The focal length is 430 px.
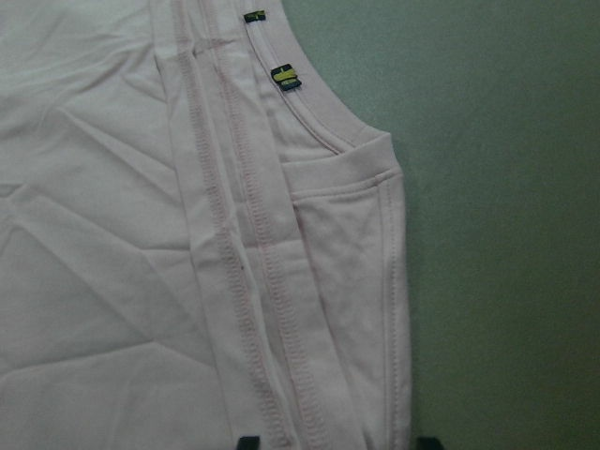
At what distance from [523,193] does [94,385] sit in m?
0.204

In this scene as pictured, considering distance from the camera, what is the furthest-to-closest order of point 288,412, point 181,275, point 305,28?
point 305,28 → point 181,275 → point 288,412

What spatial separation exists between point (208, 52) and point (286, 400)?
0.186m

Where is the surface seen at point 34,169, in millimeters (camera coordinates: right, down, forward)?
(-135, -28, 219)

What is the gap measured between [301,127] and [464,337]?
0.124 meters

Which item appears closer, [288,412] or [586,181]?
[288,412]

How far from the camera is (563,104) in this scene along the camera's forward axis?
0.217 m

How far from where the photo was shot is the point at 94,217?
207mm

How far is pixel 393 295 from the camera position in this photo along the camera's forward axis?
7.20 inches

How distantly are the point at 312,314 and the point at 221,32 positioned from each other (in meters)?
0.170

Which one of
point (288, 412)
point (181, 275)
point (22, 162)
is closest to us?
point (288, 412)

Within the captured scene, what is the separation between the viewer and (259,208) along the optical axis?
0.665 ft

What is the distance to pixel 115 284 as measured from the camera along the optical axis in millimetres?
193

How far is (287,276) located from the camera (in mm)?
189

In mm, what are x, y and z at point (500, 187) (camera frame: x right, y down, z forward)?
(92, -17, 201)

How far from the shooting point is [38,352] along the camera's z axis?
183mm

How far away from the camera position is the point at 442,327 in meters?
0.177

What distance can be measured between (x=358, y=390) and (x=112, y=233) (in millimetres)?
131

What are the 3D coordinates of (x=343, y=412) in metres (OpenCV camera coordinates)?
(0.016, 0.073, 0.166)

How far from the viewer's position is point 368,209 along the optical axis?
20.0 centimetres

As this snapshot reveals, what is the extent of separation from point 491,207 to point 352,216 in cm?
6.3

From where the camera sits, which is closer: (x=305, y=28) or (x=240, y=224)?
(x=240, y=224)

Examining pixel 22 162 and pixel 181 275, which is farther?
pixel 22 162
